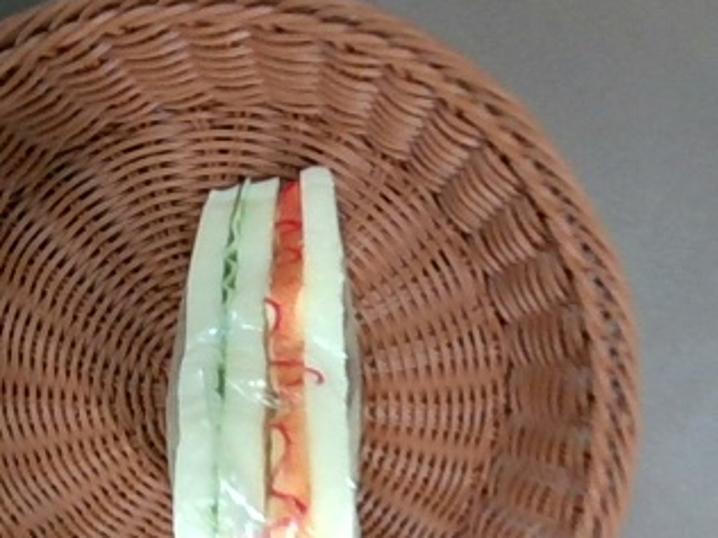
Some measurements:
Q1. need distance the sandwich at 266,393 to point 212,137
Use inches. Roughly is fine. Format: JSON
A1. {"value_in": 4}

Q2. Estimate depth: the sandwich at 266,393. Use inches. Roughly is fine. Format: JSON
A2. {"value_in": 10}

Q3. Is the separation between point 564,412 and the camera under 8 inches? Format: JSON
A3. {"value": false}

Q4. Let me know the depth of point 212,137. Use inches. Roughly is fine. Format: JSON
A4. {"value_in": 13}

